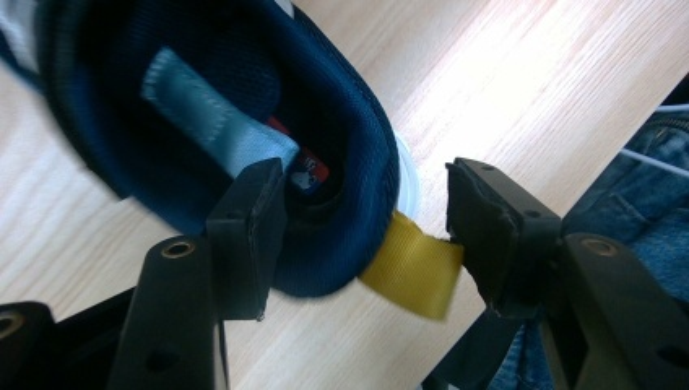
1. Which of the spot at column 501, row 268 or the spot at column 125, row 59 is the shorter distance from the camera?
The spot at column 501, row 268.
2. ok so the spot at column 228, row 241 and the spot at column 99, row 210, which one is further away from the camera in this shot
The spot at column 99, row 210.
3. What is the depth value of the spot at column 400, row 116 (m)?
0.181 meters.
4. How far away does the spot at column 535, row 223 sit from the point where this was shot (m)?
0.075 meters.
